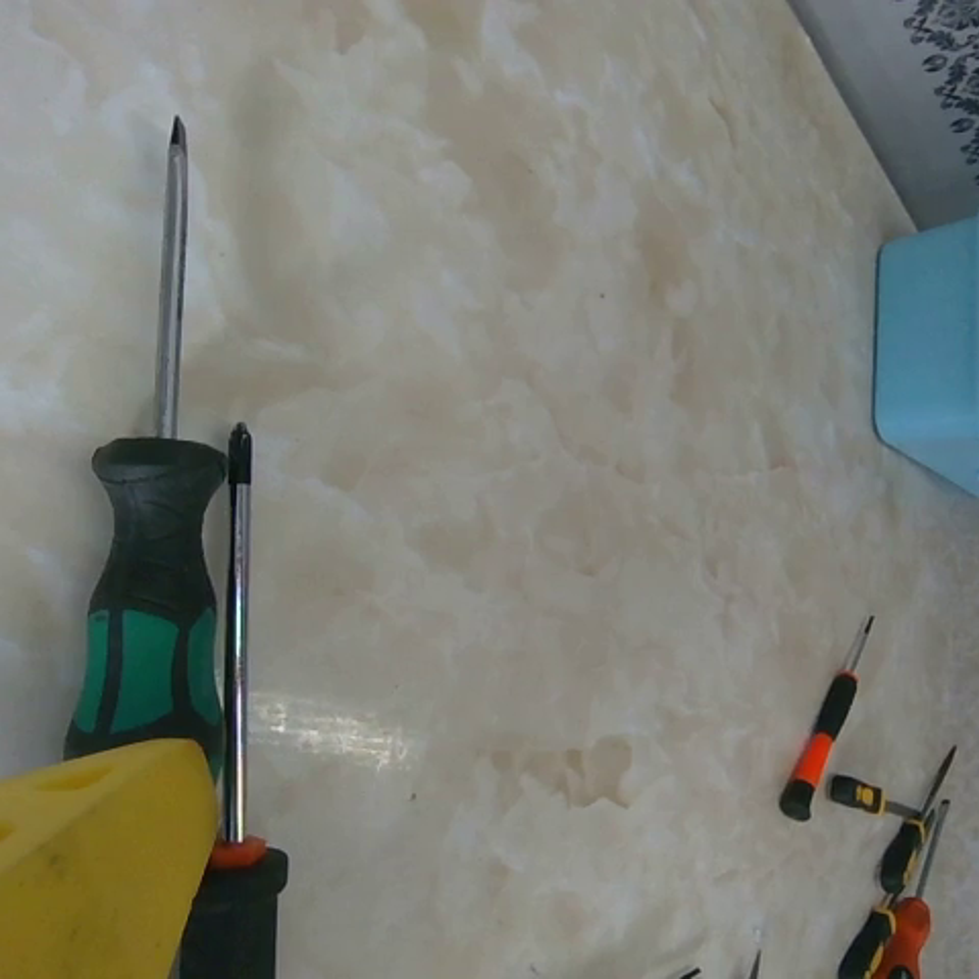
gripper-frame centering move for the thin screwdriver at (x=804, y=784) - 10 centimeters to the right / 25 centimeters down
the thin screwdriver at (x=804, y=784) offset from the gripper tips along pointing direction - 24 centimeters
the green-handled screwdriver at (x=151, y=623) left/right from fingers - 9 centimeters to the left
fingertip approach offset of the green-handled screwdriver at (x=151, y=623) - 7 centimeters
